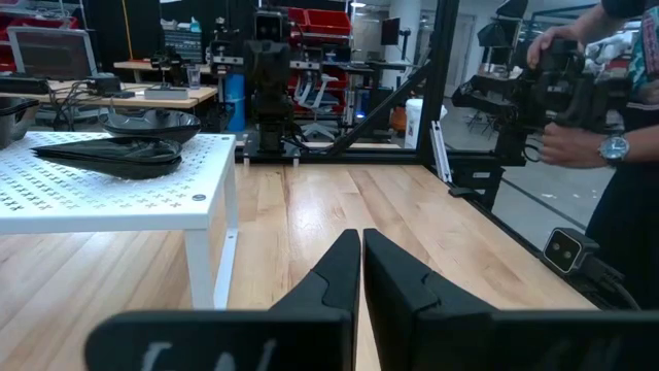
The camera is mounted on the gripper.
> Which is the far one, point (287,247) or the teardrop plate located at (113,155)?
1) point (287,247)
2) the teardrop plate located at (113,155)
1)
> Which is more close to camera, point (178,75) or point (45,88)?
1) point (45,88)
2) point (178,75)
1)
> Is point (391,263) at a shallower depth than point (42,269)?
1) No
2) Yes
2)
